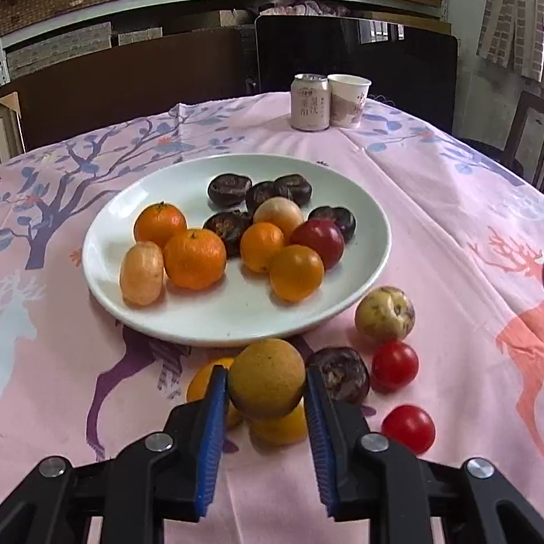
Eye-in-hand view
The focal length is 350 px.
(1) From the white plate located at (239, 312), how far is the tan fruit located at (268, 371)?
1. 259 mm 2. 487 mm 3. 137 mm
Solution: 3
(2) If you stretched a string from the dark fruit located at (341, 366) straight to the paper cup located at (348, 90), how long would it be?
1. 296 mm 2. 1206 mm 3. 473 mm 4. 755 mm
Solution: 3
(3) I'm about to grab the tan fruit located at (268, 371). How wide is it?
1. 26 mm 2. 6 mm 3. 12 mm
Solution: 1
